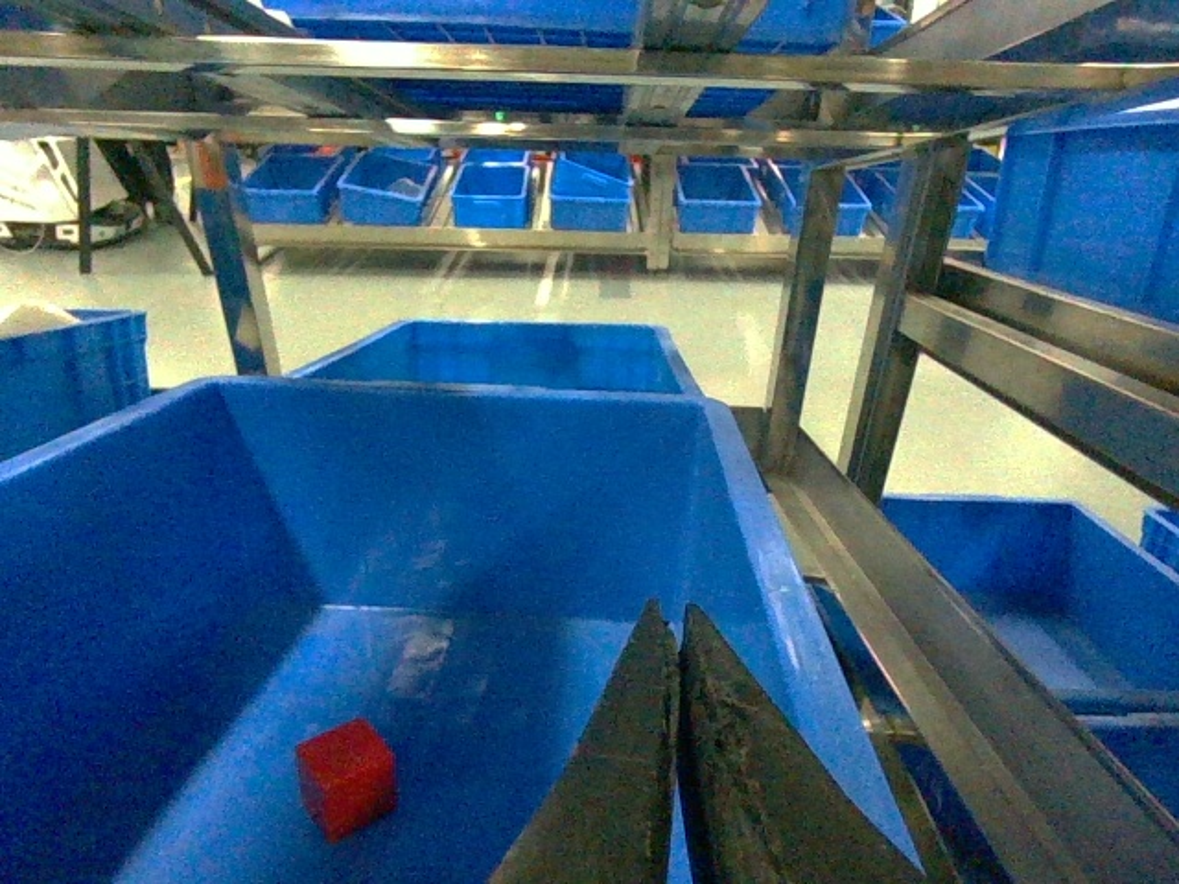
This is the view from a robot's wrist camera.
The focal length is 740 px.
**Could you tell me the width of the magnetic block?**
1.9 inches

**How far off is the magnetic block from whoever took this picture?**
13.8 inches

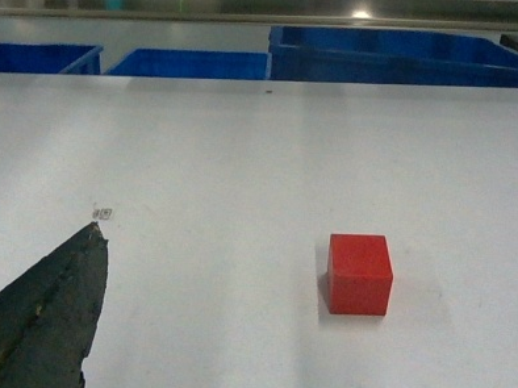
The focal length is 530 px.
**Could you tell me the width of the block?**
1.5 inches

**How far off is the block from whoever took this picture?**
12.3 inches

